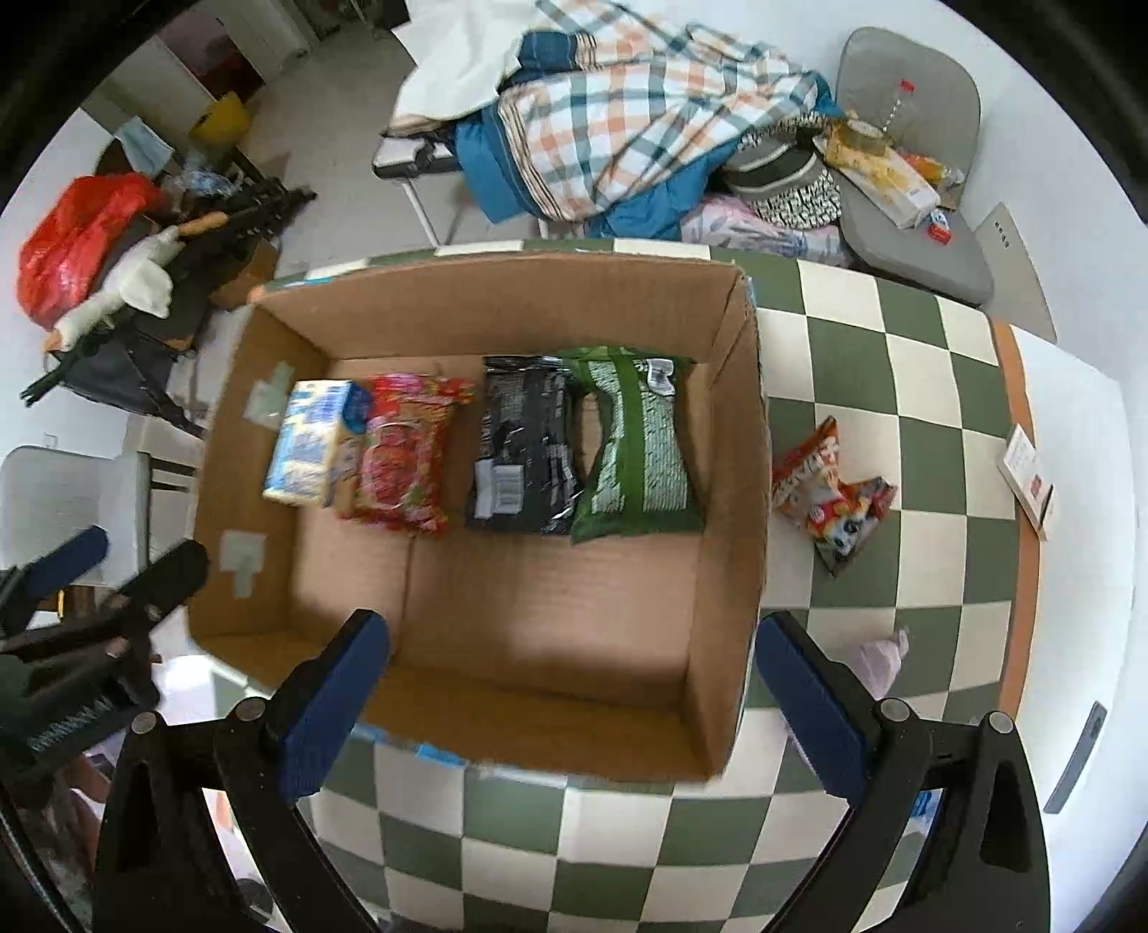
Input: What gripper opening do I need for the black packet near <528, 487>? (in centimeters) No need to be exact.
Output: 6 cm
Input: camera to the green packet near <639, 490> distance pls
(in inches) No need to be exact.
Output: 10 in
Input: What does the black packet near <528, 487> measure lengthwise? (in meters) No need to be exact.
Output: 0.12 m
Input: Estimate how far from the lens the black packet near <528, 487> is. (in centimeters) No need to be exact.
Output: 28 cm
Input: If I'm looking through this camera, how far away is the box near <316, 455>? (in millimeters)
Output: 263 mm
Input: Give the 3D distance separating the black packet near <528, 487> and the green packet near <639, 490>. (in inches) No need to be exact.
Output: 3 in
